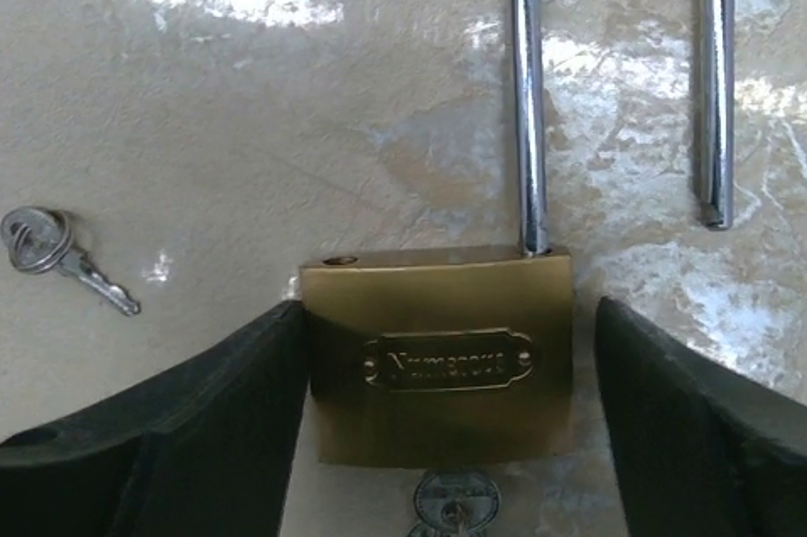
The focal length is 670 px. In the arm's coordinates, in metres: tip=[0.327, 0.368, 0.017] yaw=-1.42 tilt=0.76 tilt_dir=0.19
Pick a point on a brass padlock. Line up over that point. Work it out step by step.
Brass padlock: at (441, 345)
Spot straight below the gripper: (451, 316)
Gap right in the image ≈ -0.001 m
Gap up in the image ≈ -0.003 m
Image right, in the arm's axes = (cos(yaw), sin(yaw)) = (cos(-1.42), sin(-1.42)) = (0.150, -0.989)
Image up, in the arm's axes = (-sin(yaw), cos(yaw)) = (0.989, 0.150)
Move = gap right × image right + gap up × image up = -0.001 × (0.150, -0.989) + (-0.003) × (0.989, 0.150) = (-0.003, 0.001) m
New position = tip + move = (0.327, 0.368) + (-0.003, 0.001) = (0.324, 0.369) m
Length of the move = √((-0.003)² + 0.001²) = 0.003 m
Lined up to begin with (within 0.02 m)? 0.003 < 0.02, so yes
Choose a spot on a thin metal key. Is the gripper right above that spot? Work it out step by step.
Thin metal key: at (36, 235)
Spot straight below the gripper: (451, 316)
Gap right in the image ≈ -0.094 m
Gap up in the image ≈ 0.018 m
Image right, in the arm's axes = (cos(yaw), sin(yaw)) = (cos(-1.42), sin(-1.42)) = (0.150, -0.989)
Image up, in the arm's axes = (-sin(yaw), cos(yaw)) = (0.989, 0.150)
Move = gap right × image right + gap up × image up = -0.094 × (0.150, -0.989) + 0.018 × (0.989, 0.150) = (0.004, 0.096) m
New position = tip + move = (0.327, 0.368) + (0.004, 0.096) = (0.331, 0.464) m
Length of the move = √(0.004² + 0.096²) = 0.096 m
Lined up (within 0.02 m)? 0.096 ≥ 0.02, so no
